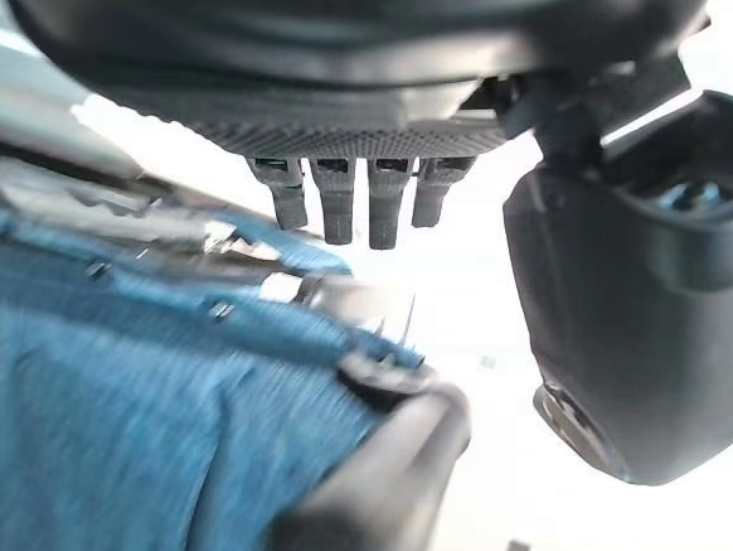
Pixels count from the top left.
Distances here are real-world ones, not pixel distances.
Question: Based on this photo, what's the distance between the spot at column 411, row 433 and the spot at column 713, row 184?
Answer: roughly 11.6 centimetres

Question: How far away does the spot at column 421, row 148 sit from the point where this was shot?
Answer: It's about 7.9 centimetres away.

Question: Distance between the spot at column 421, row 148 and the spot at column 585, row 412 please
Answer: My estimate is 6.6 centimetres.

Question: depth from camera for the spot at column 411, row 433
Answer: That's 13.9 centimetres.

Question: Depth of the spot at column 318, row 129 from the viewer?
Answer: About 6.8 centimetres.

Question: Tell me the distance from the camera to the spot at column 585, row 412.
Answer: That's 8.0 centimetres.

